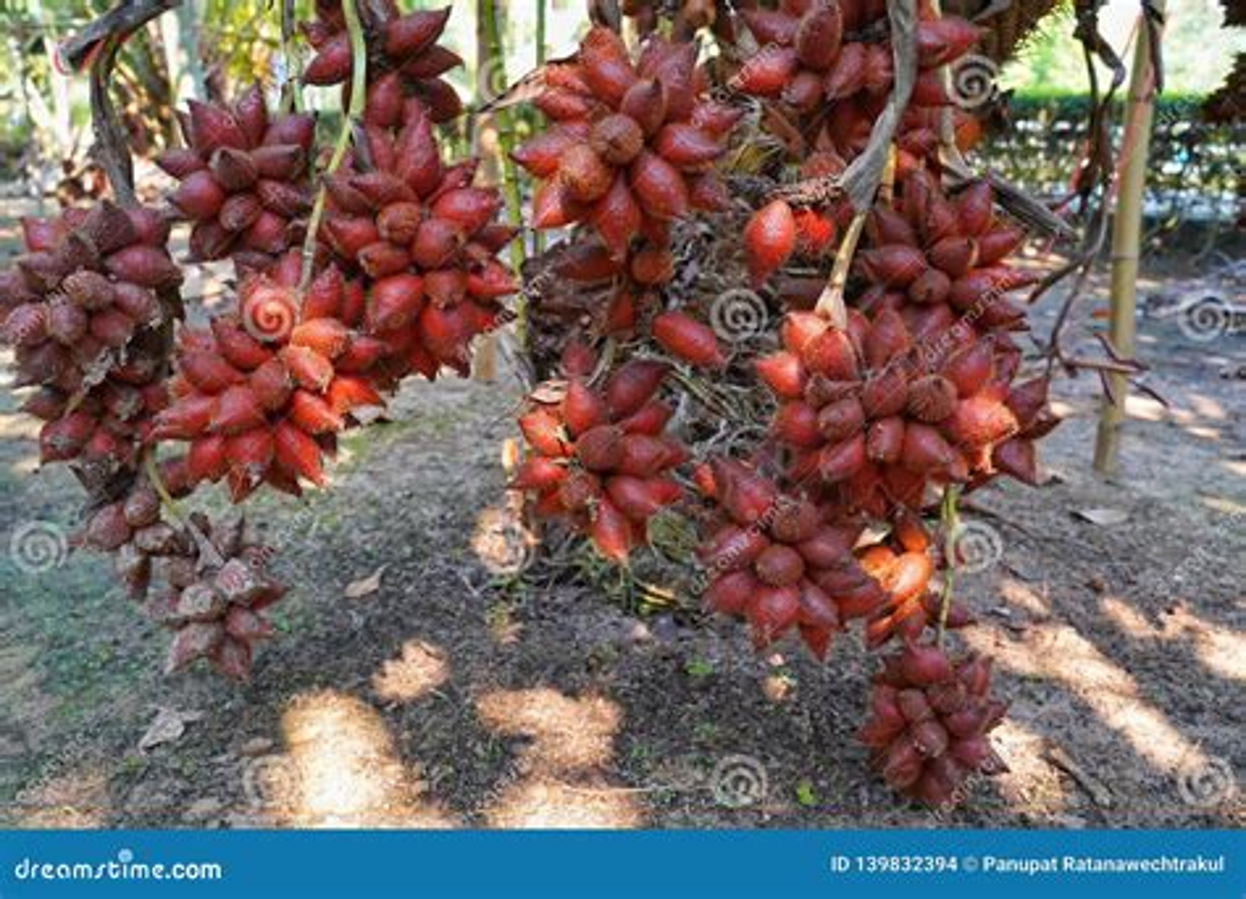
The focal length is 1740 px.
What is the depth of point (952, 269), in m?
1.556
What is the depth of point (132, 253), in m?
1.681
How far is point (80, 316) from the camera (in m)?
1.664
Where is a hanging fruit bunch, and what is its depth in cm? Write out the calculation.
Position in the image: (626, 164)
Endpoints: (616, 332), (621, 40)
Apparent size = sqrt((621 - 616)^2 + (332 - 40)^2) = 292 px
True size ≈ 24.0 cm
Distance = focal length * true size / apparent size = 1740 * 24.0 / 292 = 143.0 cm
